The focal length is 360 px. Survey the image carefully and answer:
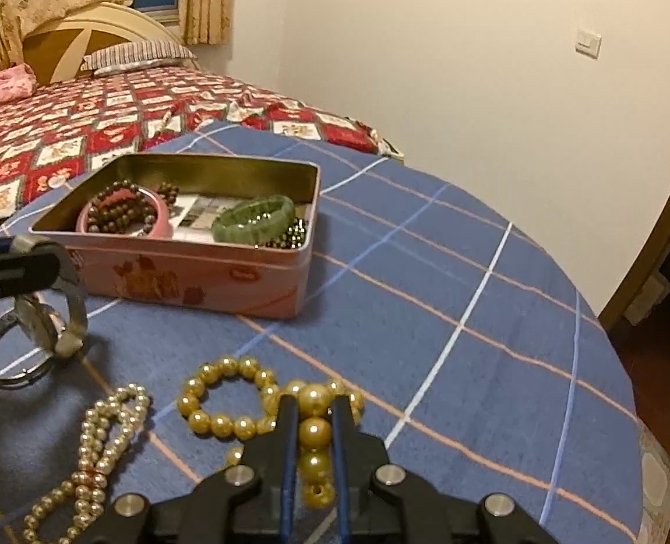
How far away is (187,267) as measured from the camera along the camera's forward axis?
0.194 m

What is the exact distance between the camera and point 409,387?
18.8cm

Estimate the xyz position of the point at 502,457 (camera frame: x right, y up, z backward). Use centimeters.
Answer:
(9.0, -9.3, -15.4)

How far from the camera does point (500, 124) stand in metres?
1.215

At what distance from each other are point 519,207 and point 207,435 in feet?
4.592

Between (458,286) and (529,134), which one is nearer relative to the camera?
(458,286)

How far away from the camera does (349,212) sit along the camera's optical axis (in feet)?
1.121

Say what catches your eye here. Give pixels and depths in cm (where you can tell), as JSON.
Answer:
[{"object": "worktop", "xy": [437, 327], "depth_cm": 23.1}, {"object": "gold beads", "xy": [263, 408]}]

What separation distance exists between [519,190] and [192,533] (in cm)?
144.9

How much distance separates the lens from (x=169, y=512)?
56 mm

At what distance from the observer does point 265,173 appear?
316 millimetres

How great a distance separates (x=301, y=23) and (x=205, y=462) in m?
2.559

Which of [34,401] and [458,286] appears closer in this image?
[34,401]

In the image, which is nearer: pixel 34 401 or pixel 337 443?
pixel 337 443

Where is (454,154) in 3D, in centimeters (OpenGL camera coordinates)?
(52.1, 52.2, -144.0)

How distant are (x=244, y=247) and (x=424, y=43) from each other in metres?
1.633

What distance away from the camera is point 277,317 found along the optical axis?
0.703ft

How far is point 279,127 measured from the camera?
1.838 feet
